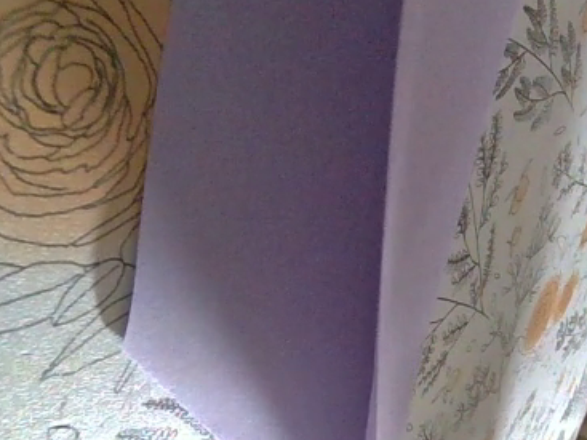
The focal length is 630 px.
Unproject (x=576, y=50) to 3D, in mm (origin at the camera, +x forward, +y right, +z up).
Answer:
(197, 93, 56)

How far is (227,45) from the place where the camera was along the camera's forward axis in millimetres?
83

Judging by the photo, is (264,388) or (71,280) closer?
(71,280)

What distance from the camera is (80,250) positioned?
79 mm

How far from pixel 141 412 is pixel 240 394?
0.055 ft

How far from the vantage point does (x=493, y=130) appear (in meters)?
0.17

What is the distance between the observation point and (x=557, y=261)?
10.80 inches

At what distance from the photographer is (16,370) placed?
7.7 cm

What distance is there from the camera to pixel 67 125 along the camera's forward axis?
73 mm

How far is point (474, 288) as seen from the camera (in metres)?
0.20

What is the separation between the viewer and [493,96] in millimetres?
157

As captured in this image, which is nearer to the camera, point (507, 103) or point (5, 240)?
point (5, 240)

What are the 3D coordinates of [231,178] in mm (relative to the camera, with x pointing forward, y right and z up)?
(89, -8, 6)

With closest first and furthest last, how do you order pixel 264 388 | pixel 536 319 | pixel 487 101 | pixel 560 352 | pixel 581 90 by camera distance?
1. pixel 264 388
2. pixel 487 101
3. pixel 581 90
4. pixel 536 319
5. pixel 560 352

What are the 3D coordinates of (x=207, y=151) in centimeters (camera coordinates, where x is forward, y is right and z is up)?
(8.6, -1.1, 0.9)

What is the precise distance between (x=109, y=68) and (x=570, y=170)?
0.21 meters

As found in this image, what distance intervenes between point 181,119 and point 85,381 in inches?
1.47

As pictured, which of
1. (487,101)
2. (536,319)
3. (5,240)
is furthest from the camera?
(536,319)

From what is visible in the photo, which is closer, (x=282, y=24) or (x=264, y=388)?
(x=282, y=24)

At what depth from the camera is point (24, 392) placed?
0.08m

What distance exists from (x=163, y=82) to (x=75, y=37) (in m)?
0.01

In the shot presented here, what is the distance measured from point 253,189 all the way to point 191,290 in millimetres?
17
